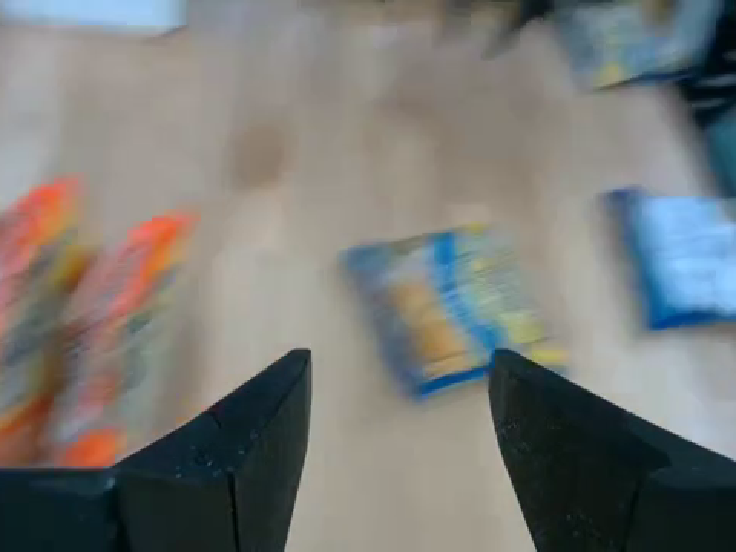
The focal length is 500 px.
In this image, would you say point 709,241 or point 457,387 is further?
point 709,241

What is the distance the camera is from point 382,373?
0.359 m

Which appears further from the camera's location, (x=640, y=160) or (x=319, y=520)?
(x=640, y=160)

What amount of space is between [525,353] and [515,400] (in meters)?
0.309

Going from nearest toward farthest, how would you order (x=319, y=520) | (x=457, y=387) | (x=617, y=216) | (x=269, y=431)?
(x=269, y=431)
(x=319, y=520)
(x=457, y=387)
(x=617, y=216)

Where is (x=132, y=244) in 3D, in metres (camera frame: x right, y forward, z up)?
(-0.124, 0.256, 0.016)

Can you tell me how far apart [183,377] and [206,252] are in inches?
3.91

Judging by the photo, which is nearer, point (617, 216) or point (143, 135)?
point (143, 135)

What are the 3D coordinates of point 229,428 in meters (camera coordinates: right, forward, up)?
(-0.019, 0.068, -0.021)

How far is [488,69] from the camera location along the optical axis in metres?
0.534

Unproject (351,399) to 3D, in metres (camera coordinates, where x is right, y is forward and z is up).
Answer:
(-0.011, 0.345, -0.086)

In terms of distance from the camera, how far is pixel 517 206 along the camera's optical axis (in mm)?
451

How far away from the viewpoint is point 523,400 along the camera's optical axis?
0.288 feet

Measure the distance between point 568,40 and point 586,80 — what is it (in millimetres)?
65

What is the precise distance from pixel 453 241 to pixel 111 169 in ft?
0.941

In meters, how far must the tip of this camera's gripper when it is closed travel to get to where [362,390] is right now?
0.248

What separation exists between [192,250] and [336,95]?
211 millimetres

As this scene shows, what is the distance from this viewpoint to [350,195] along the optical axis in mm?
425

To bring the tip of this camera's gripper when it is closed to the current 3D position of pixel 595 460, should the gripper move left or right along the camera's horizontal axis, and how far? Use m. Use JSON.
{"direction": "right", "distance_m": 0.024}

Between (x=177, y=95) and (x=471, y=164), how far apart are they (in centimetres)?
27.6

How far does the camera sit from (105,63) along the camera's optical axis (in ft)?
1.465

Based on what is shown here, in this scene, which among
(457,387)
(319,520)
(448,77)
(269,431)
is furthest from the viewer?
(448,77)

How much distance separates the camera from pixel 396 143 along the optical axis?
462 millimetres

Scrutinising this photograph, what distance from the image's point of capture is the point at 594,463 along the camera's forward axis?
68 mm

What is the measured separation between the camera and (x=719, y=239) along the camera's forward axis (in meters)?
0.441

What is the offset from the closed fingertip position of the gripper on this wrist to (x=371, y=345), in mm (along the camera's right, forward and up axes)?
(-4, 257, -31)

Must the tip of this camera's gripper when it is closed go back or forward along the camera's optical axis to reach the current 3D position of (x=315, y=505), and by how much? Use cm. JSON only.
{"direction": "forward", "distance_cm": 19.8}
